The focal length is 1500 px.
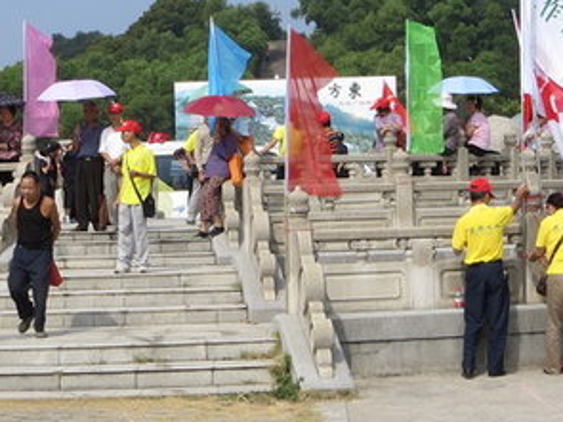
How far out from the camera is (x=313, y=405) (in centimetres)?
1225

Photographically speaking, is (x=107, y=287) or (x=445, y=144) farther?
(x=445, y=144)

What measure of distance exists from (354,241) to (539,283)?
222 cm

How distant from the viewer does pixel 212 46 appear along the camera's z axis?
2306 centimetres

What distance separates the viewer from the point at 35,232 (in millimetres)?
13982

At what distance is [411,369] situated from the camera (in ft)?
45.3

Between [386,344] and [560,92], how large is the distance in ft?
9.10

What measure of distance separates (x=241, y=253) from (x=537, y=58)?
15.2 ft

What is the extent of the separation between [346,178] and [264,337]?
8031mm

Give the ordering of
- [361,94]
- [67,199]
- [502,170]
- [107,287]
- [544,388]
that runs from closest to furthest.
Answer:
1. [544,388]
2. [107,287]
3. [67,199]
4. [502,170]
5. [361,94]

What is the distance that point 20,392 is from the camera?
1315 centimetres

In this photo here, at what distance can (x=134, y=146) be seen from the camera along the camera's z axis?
16042 mm

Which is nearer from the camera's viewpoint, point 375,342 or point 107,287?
point 375,342

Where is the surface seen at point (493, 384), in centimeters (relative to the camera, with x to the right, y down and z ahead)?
(185, 152, 1319)

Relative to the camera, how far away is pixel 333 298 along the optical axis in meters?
13.8

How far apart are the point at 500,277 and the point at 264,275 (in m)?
2.71

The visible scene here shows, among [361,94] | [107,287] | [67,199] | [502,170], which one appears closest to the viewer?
[107,287]

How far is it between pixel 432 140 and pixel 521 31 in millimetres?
7749

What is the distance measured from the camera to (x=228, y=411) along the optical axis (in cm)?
1210

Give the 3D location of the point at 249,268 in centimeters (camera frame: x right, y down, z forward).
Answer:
(-34, 60, 1598)

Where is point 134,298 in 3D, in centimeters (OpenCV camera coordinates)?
(-153, 91, 1579)

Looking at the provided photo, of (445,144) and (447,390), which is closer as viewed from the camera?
(447,390)

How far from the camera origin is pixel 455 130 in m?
23.0
